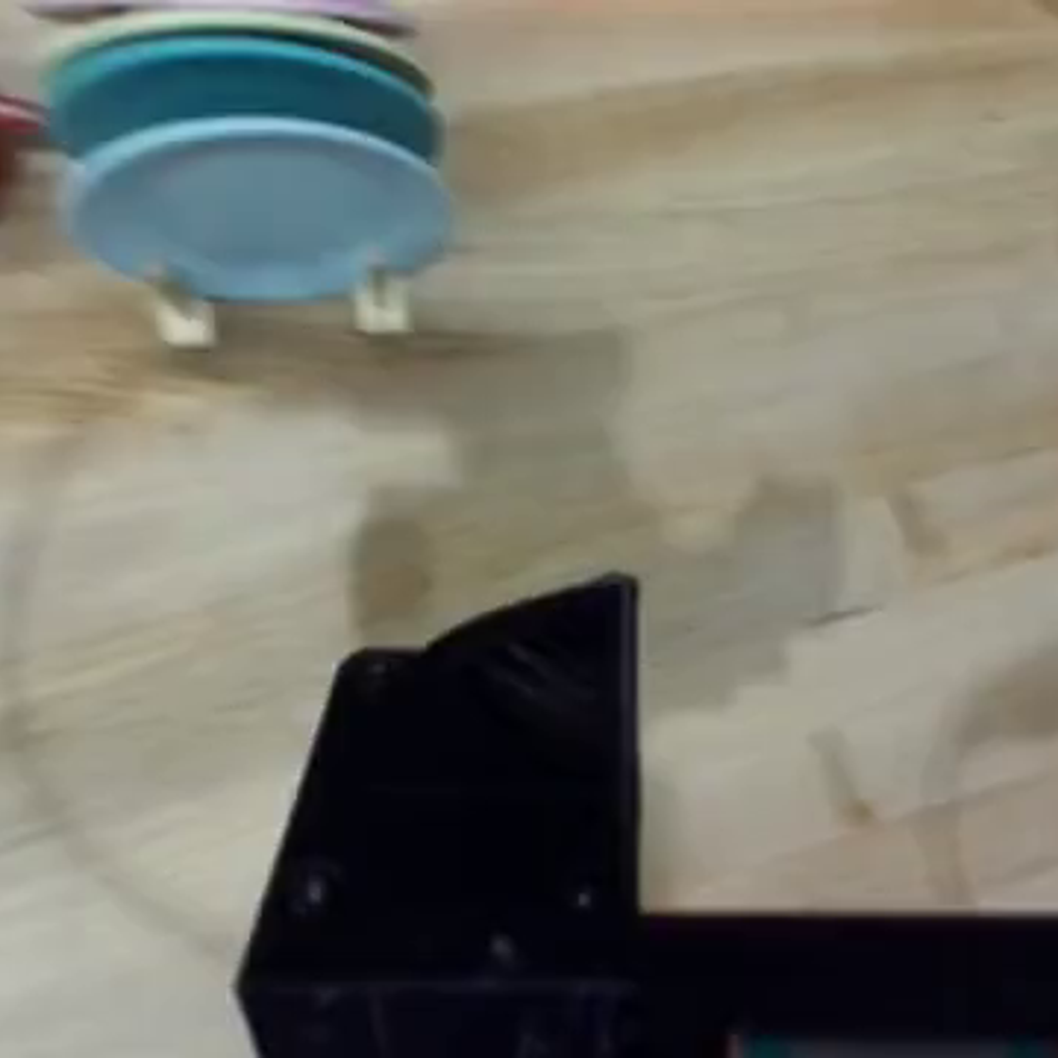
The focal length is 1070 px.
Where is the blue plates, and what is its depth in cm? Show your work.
Position in the image: (254, 163)
Endpoints: (66, 210), (448, 210)
Apparent size = 448 - 66 = 382 px
Real size ≈ 11.0 cm
Distance from the camera = focal length * real size / apparent size = 1070 * 11.0 / 382 = 30.8 cm
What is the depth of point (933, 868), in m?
0.462
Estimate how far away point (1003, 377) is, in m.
0.474
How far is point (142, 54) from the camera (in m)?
0.275
